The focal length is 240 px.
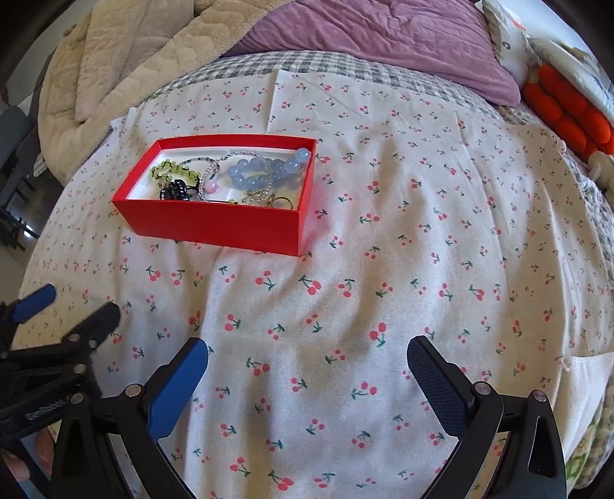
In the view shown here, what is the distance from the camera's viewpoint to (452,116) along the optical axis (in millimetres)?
283

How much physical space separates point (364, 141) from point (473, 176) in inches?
5.82

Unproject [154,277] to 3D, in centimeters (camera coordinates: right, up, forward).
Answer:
(-14.2, -2.3, 18.8)

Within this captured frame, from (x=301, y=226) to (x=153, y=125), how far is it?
1.091ft

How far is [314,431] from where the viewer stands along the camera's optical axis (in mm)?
127

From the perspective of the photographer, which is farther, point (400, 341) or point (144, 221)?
point (144, 221)

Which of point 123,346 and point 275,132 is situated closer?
point 123,346

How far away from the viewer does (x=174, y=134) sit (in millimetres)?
288

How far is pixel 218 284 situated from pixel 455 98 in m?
0.486

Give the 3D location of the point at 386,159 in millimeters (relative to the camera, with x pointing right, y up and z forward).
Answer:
(90, 103, 248)

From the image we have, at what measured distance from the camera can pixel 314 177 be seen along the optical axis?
247mm

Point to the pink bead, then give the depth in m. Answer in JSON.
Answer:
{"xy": [211, 187], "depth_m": 0.189}

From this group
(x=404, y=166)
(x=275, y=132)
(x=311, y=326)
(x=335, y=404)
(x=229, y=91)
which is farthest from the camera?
(x=229, y=91)

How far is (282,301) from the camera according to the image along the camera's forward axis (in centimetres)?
17.8

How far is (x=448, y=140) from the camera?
27.2cm

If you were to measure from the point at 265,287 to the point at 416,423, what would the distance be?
0.158 m

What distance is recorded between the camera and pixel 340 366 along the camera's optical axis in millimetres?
150

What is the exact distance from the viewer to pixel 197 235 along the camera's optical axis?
0.195 m
